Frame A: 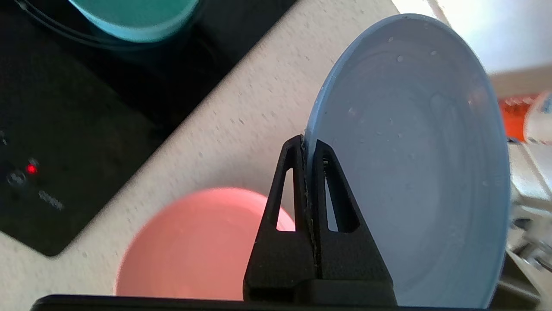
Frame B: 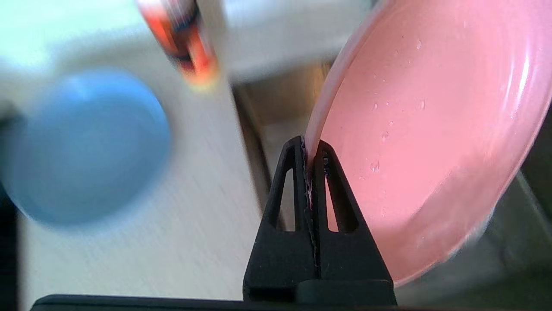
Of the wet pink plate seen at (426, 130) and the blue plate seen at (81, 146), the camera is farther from the blue plate.
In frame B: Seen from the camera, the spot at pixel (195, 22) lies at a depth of 13 in.
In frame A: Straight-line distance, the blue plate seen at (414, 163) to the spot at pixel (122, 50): 11 in.
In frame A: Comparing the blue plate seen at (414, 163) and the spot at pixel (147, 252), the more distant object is the spot at pixel (147, 252).
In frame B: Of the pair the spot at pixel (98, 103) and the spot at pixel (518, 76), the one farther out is the spot at pixel (98, 103).
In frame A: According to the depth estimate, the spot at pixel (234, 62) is 12 in from the camera.
